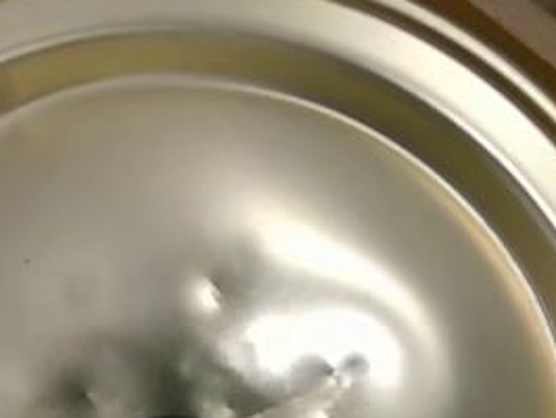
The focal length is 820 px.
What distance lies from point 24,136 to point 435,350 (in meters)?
0.077

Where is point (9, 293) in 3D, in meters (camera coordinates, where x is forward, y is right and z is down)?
(0.136, -0.046, 0.014)

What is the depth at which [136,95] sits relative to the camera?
0.134 meters

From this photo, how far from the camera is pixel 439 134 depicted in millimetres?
130

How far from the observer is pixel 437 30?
0.411ft

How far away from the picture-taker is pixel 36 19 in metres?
0.125

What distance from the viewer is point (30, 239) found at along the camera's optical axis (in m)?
0.135

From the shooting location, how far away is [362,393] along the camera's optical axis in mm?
138

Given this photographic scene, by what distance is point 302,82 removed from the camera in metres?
0.132

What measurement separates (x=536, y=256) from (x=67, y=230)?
0.077 m

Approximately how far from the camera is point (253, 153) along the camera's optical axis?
0.135 meters

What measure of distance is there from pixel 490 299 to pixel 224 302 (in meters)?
0.044

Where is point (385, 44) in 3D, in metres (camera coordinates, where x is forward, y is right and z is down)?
(0.126, 0.016, -0.024)

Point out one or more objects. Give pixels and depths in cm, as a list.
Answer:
- gold lid (197,210): 13.6 cm

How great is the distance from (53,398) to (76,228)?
0.029 metres
